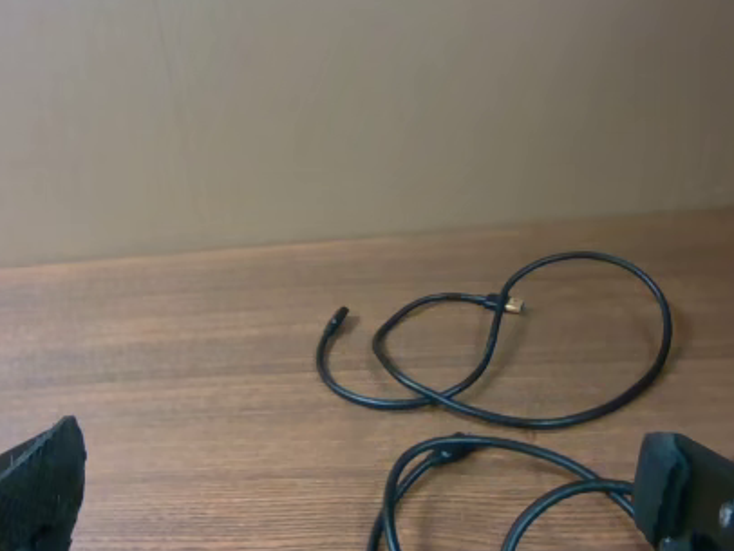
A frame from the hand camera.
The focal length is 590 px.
the coil @ x=508, y=447 distance along gripper axis: 18.9 cm
left or right the coil @ x=508, y=447: right
